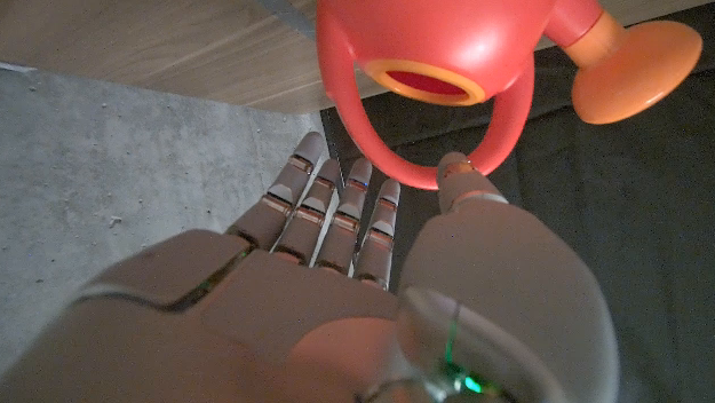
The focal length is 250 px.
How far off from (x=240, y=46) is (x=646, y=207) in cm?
63.3

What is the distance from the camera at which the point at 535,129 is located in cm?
45.6

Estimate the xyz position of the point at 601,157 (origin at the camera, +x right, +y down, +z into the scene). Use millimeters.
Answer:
(412, -68, 428)

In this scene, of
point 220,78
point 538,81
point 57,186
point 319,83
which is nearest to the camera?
point 57,186

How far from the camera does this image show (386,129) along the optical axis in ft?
1.820

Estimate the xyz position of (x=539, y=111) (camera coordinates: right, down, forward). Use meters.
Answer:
(0.320, -0.145, 0.449)

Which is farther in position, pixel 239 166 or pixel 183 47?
pixel 239 166

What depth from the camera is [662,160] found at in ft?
1.310

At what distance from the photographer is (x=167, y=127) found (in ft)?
1.046

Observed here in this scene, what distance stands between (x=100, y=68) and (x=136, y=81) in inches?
1.55

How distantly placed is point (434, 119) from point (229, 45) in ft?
1.269

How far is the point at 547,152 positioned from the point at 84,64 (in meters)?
0.624

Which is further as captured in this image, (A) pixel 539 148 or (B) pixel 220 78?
(A) pixel 539 148

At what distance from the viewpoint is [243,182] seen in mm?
418

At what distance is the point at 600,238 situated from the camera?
450 mm

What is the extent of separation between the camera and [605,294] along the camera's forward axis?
18.28 inches

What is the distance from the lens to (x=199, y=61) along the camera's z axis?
0.261 metres

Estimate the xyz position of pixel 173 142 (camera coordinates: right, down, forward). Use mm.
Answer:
(-231, -68, 325)

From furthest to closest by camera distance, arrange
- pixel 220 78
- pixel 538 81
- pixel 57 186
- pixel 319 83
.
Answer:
pixel 538 81 > pixel 319 83 > pixel 220 78 > pixel 57 186

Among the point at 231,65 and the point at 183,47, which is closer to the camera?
the point at 183,47

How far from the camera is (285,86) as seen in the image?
1.226ft

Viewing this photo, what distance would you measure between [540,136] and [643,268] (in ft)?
0.904

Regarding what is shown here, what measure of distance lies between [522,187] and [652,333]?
0.333 meters
